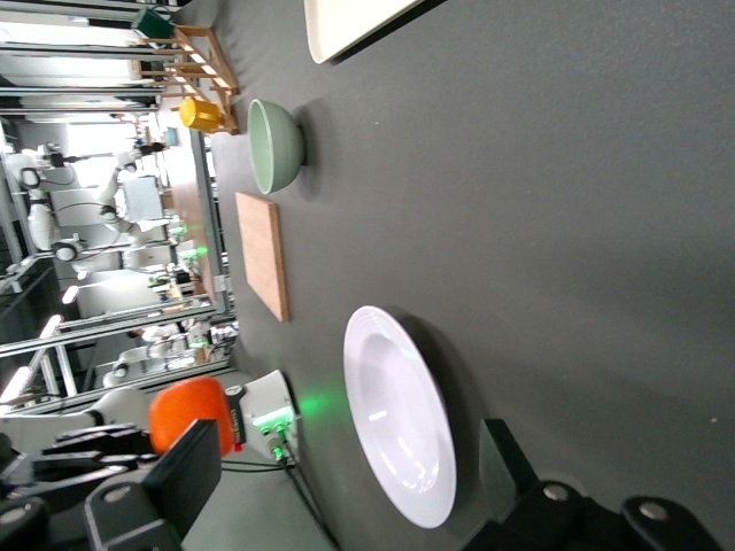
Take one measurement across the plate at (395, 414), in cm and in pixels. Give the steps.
Real size ≈ 21.3 cm
Opposite edges: (363, 308), (436, 526)
Size in pixels = sqrt((436 - 363)^2 + (526 - 308)^2) = 230 px
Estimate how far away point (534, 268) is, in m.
0.288
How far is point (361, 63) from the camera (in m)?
0.447
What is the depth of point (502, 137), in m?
0.293
